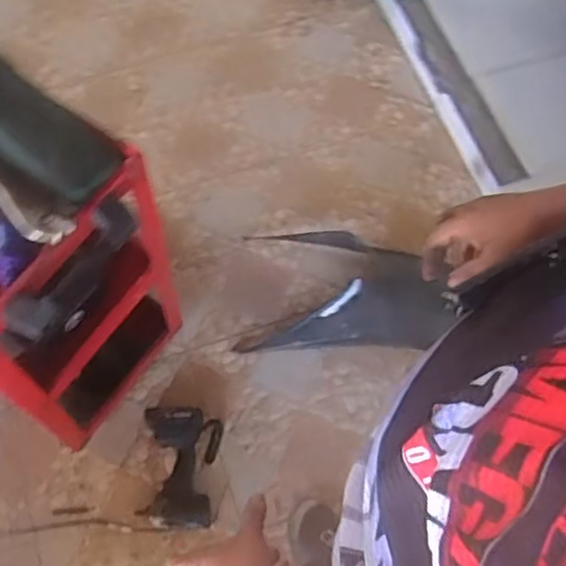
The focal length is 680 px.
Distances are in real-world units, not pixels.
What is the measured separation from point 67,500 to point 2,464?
0.17 metres

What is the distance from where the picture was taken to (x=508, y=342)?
370mm

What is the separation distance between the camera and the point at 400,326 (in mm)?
1415

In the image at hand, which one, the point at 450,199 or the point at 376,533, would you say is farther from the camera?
the point at 450,199

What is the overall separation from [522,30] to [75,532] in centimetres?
162.9

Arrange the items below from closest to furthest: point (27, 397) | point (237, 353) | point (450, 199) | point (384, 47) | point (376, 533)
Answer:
point (376, 533) < point (27, 397) < point (237, 353) < point (450, 199) < point (384, 47)

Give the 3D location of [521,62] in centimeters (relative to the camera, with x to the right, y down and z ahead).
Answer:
(60.0, -55.9, 178.8)

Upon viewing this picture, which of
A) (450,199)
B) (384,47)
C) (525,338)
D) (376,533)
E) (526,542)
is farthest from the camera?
(384,47)

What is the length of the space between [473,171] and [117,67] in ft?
3.14

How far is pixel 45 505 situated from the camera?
131.7cm

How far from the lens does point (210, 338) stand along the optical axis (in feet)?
4.93

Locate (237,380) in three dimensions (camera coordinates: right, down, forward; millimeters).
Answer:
(-101, 210, 1461)

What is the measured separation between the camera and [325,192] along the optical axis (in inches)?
66.06

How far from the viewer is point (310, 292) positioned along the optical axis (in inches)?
61.41

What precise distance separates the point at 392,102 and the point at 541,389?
1.60 m

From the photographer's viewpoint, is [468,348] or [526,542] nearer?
[526,542]

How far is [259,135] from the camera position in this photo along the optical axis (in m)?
1.74

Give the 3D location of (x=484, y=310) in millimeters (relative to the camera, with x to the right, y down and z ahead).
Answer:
(114, 16, 399)

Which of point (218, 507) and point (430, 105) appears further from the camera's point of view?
point (430, 105)

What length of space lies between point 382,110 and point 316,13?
0.37 meters

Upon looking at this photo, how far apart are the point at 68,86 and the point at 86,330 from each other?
956mm

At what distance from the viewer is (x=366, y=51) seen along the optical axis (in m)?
1.85

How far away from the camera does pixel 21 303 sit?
777 millimetres
